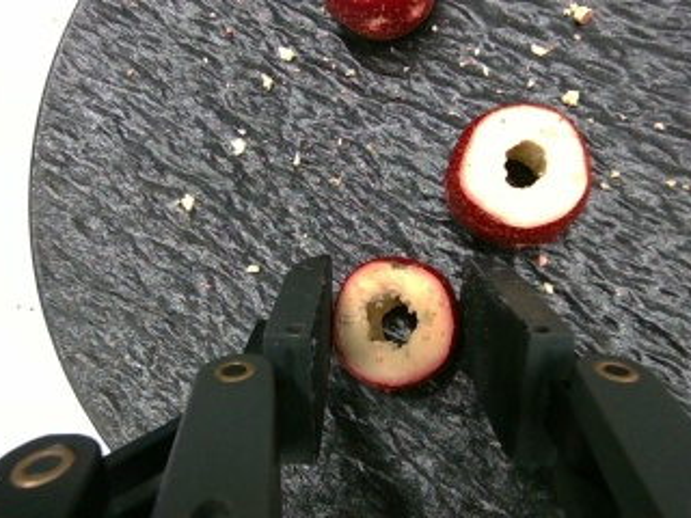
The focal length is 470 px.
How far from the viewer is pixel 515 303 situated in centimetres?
7.5

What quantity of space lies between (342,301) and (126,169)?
85 mm

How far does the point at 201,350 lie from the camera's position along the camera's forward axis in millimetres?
124

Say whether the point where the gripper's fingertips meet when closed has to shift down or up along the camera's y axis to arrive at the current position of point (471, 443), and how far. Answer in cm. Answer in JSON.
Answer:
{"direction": "down", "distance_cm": 3.5}

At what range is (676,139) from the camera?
0.339 ft

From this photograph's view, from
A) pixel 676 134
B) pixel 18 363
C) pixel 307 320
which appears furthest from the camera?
pixel 18 363

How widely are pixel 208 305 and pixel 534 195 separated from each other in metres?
0.086

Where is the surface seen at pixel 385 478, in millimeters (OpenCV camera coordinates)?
(9, 50, 107)

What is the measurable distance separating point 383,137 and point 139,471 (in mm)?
94

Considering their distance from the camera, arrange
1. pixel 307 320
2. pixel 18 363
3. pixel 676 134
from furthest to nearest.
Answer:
pixel 18 363 > pixel 676 134 > pixel 307 320

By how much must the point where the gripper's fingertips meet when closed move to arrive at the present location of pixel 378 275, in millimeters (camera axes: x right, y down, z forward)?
(-6, -3, -27)

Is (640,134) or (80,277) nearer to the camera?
(640,134)

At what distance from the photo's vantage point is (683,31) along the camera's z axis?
0.341ft

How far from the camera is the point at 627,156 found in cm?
10.7

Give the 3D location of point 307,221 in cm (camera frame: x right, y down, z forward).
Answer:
(-1.0, -1.0, 12.6)

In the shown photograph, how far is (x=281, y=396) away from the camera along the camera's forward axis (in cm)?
7.0

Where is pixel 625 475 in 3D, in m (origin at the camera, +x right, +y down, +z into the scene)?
(0.030, 0.023, 0.049)

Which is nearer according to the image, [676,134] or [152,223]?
[676,134]

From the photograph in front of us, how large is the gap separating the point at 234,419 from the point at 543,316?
0.047 m

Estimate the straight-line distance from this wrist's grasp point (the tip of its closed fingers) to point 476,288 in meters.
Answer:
0.028

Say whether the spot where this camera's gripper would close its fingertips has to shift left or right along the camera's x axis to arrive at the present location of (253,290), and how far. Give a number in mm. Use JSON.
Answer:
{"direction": "left", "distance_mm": 36}

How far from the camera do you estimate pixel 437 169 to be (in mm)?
120

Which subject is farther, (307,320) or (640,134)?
(640,134)

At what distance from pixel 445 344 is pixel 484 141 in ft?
0.147

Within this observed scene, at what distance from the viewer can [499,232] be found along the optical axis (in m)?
0.098

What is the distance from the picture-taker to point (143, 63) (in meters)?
0.137

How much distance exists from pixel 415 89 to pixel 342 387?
79 mm
